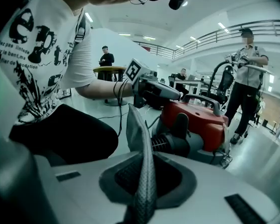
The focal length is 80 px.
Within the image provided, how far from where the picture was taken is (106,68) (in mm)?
1225

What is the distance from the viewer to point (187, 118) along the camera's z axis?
12.9 cm

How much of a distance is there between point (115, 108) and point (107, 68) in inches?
29.19

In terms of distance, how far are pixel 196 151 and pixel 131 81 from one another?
0.274 meters

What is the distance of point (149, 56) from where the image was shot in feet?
12.487

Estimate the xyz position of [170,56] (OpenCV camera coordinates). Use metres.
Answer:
(2.423, -4.625, 5.252)

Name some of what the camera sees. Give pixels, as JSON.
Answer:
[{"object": "mesh fabric", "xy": [142, 172]}]

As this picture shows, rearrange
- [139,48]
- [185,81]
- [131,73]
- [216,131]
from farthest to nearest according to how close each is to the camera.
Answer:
[139,48], [185,81], [131,73], [216,131]

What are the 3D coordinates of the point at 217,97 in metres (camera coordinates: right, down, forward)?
(1.650, -0.320, 1.135)

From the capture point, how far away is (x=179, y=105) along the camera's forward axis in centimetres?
19.7

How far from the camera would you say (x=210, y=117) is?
5.30 inches

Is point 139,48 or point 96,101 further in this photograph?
point 139,48

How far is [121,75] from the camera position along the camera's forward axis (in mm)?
1479

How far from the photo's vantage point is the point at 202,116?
0.449ft

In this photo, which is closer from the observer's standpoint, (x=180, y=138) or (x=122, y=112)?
(x=180, y=138)

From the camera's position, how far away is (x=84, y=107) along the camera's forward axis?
1416 mm

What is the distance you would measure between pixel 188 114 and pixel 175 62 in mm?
6649

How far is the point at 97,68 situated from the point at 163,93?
4.501 ft
